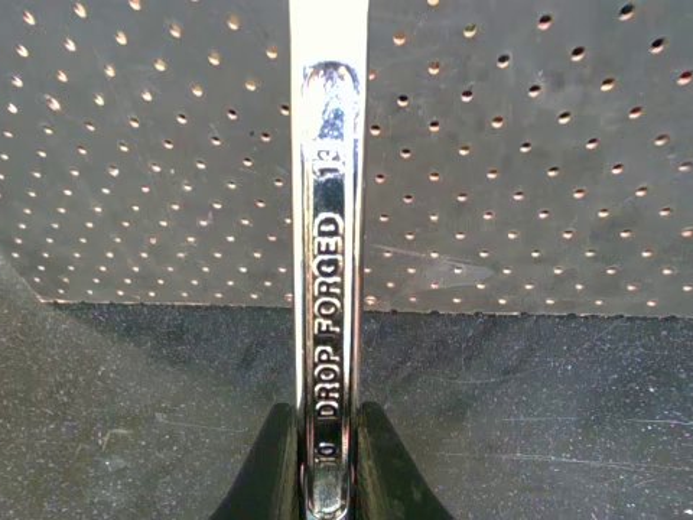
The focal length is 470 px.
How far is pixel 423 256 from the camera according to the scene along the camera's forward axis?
26.4 cm

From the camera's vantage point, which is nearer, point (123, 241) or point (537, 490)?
point (537, 490)

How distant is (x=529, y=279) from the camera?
0.27m

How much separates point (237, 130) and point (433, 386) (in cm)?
17.5

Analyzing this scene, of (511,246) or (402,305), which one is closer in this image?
(511,246)

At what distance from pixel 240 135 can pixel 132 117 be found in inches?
2.16

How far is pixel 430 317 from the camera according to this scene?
29.7 centimetres

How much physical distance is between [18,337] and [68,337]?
4.5 cm

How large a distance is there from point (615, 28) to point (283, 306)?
22.9cm

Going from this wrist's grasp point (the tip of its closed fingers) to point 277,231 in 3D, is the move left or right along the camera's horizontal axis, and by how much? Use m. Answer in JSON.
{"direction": "left", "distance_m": 0.033}

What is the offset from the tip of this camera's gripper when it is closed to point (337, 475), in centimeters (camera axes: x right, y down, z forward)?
(0.5, 0.4, -1.0)

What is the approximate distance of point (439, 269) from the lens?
0.886 feet

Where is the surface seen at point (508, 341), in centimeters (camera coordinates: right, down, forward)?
(9.4, 4.8, 28.0)

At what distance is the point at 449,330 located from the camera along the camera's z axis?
290 mm

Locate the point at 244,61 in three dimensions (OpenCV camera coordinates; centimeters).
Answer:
(-4.3, -8.4, 19.6)

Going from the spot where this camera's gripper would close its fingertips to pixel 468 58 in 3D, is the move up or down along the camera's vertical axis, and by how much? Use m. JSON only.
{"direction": "up", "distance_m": 0.115}

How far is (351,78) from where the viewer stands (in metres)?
0.07

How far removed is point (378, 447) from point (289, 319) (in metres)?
0.24

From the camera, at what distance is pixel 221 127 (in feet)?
0.72

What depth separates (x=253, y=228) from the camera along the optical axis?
0.873 feet

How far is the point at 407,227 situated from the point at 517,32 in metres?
0.10

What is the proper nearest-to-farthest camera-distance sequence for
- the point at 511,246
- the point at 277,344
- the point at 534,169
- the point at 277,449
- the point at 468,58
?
1. the point at 277,449
2. the point at 468,58
3. the point at 534,169
4. the point at 511,246
5. the point at 277,344

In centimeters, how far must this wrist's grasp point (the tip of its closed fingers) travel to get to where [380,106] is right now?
15.1

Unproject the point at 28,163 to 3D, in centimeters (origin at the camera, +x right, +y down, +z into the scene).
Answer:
(-18.0, -5.4, 25.2)

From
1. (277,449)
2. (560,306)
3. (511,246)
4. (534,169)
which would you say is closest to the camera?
(277,449)

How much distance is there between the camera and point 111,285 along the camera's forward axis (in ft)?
1.06
